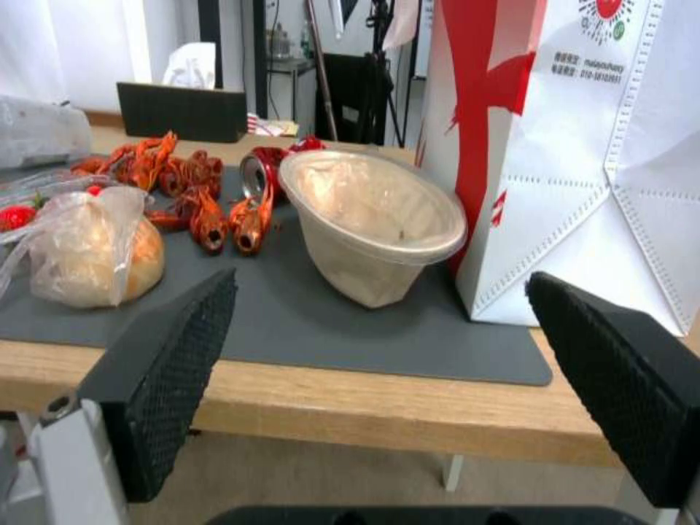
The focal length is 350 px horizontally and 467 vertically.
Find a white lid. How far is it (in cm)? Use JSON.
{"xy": [372, 199], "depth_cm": 39.9}
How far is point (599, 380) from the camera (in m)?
0.089
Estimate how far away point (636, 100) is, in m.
0.229
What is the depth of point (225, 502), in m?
0.997
